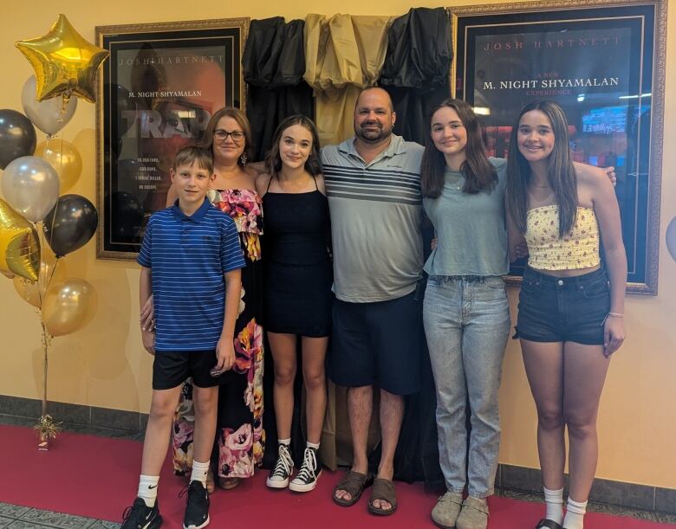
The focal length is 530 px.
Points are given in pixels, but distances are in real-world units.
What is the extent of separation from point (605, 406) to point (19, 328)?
10.6ft

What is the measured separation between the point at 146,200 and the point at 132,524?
1615 millimetres

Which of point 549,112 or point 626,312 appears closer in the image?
point 549,112

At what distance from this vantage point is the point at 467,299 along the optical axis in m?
2.11

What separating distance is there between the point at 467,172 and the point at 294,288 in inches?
34.5

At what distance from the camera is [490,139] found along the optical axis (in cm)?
245

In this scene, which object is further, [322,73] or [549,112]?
[322,73]

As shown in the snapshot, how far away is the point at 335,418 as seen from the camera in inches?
105

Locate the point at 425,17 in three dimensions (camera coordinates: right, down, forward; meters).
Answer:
(0.40, -1.12, 2.41)

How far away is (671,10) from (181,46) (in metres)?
2.30

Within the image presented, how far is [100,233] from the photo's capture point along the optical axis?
2982 mm

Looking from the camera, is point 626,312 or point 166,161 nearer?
point 626,312

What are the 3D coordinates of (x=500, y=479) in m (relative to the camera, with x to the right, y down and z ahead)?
(0.77, 1.02, 2.53)

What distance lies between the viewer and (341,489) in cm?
236

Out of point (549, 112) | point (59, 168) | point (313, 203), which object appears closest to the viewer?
point (549, 112)

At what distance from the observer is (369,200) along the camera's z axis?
7.45 ft

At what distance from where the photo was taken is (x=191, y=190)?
208 centimetres

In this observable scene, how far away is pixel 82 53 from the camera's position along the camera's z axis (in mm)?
2428

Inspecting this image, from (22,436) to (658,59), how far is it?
3.64 metres

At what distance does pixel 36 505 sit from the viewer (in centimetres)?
228

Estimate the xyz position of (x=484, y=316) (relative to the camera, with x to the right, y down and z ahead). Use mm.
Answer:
(577, 206, 2104)

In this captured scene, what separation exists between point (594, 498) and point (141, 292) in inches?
87.0

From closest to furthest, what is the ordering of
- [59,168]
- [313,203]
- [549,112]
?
[549,112] < [313,203] < [59,168]
